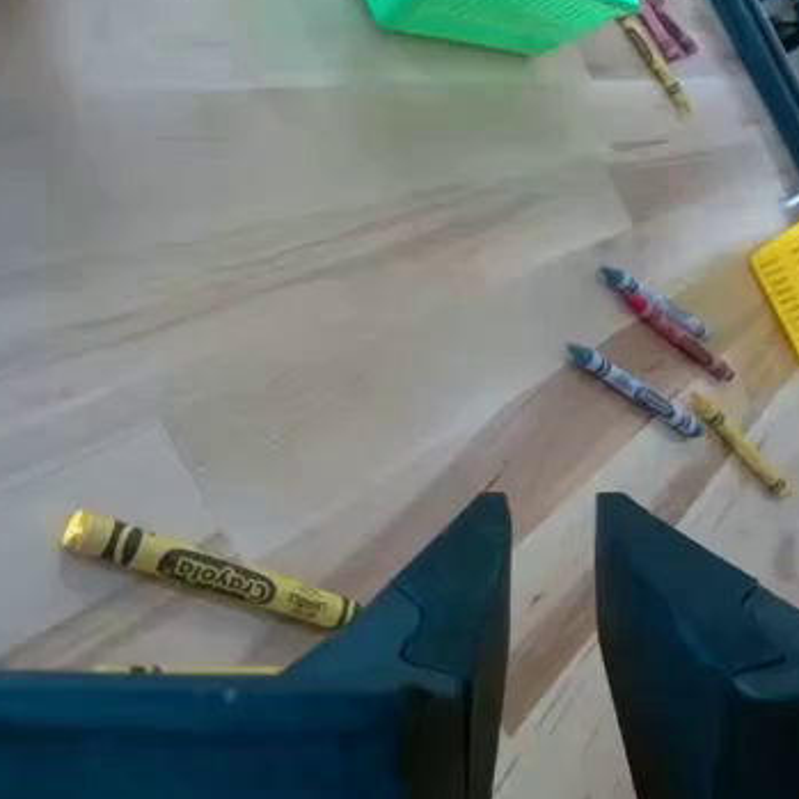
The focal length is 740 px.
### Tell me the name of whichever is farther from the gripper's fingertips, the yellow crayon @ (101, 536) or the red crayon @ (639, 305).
The red crayon

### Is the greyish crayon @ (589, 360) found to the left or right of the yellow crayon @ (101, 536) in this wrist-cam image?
Right

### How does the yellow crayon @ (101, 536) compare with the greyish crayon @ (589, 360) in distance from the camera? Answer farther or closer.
Closer

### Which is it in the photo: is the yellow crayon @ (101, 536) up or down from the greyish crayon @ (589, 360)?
Down

